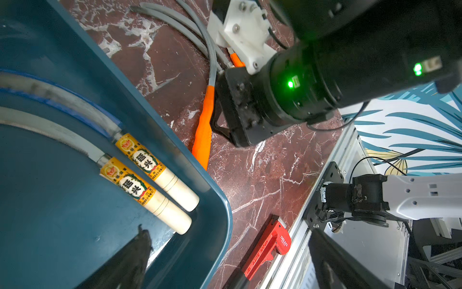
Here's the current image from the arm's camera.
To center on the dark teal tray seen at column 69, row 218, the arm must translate left.
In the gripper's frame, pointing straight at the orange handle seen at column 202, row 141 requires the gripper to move down.
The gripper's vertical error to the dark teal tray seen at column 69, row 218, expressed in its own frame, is 58 millimetres down.
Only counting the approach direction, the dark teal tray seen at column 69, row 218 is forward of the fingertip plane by 60 millimetres.
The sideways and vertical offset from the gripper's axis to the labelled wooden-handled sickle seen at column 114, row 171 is 132 millimetres to the left and 21 millimetres down.
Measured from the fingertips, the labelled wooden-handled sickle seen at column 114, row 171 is 161 millimetres away.
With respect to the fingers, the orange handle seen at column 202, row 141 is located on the left.
